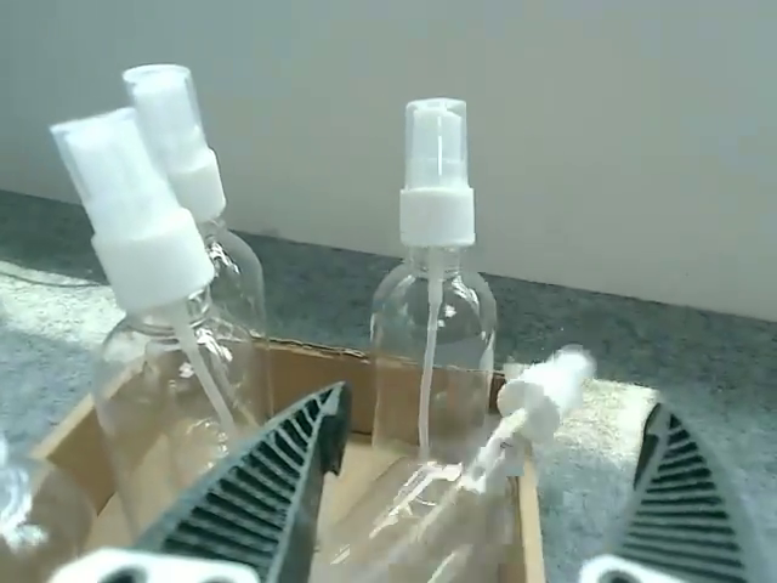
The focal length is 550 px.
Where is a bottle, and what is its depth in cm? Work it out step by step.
Position in the image: (432, 327)
Edge pixels: (386, 276), (486, 284)
Size in the image = √((486 − 386)² + (284 − 276)²) = 100 px
Real size ≈ 3.0 cm
Depth = focal length × real size ÷ size in the image = 550 × 3.0 ÷ 100 = 16.5 cm
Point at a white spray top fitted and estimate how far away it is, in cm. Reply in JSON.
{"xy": [160, 90], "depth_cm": 14.6}
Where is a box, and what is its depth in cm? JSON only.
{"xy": [304, 367], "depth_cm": 22.9}
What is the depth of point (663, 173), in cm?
32.6
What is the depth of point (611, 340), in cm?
32.1
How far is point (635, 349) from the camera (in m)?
0.315
